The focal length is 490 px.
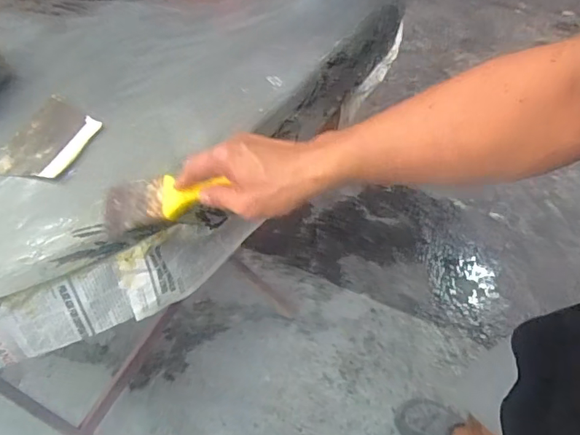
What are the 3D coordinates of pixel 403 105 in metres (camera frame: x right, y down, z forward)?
(0.093, -0.091, 0.404)

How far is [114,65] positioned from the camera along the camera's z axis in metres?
0.675

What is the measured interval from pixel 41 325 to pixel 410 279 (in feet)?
3.918

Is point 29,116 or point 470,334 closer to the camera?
point 29,116

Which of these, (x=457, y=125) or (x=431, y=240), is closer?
(x=457, y=125)

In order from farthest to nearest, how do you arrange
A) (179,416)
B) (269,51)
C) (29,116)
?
(179,416) → (269,51) → (29,116)

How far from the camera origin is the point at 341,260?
160.6 cm

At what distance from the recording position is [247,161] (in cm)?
43.5

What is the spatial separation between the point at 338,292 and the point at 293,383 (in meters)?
0.323

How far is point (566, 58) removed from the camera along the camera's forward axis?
13.10 inches

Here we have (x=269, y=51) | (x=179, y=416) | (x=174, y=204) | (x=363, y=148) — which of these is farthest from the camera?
(x=179, y=416)

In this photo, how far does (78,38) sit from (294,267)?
40.26 inches

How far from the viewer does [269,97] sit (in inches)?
26.44

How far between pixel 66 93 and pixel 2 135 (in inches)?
3.82

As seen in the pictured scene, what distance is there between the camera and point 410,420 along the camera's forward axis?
1.170 meters

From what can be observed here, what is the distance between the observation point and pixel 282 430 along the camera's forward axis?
1245 mm

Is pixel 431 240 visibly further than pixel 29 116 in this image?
Yes

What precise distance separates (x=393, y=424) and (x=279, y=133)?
2.915ft

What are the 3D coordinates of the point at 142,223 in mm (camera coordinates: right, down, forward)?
(-155, 6, 512)

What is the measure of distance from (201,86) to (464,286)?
114.4cm

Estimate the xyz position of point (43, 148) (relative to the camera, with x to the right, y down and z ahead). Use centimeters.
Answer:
(-29.2, -8.1, 57.3)

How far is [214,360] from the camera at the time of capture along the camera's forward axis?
4.510ft

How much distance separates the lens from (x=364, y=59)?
835 millimetres
